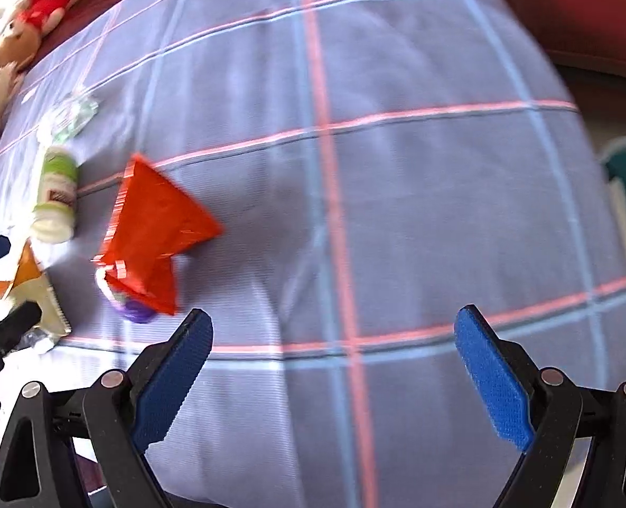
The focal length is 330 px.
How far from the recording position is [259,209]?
0.222m

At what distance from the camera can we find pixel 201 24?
0.959 feet

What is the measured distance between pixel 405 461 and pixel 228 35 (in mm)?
401

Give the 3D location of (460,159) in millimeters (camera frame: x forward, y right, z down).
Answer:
(196, 99, -62)

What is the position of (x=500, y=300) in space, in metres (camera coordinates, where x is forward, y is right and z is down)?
(0.174, 0.113, 0.031)

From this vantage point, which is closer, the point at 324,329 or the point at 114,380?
the point at 114,380

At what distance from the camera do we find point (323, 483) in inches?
6.89

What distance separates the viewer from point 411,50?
8.75 inches

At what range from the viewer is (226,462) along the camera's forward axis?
0.191 m

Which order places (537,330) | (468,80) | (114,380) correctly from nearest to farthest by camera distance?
(114,380), (537,330), (468,80)

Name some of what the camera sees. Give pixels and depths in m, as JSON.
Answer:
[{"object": "red wrapper", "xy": [154, 227], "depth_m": 0.197}]

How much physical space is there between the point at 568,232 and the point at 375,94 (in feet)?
0.567

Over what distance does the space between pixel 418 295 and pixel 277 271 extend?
9.0 cm

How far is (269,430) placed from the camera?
0.190 metres

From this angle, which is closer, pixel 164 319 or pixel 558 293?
pixel 558 293

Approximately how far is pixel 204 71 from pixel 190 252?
0.592 ft

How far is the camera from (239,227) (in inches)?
8.76

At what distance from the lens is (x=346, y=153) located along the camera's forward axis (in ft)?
0.708
